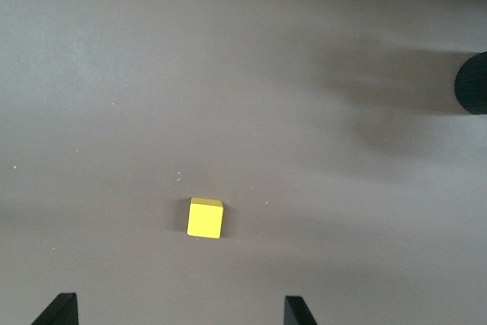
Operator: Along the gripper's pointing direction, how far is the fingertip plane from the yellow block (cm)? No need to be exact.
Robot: 36 cm.
